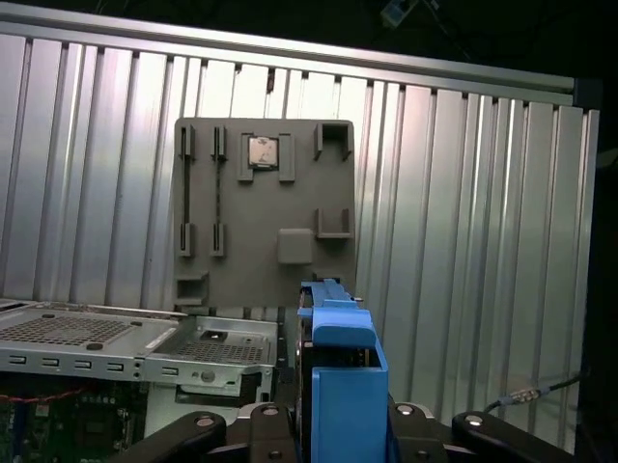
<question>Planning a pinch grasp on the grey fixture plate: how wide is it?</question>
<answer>roughly 20.2 cm</answer>
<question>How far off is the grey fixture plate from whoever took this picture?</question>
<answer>roughly 44.0 cm</answer>
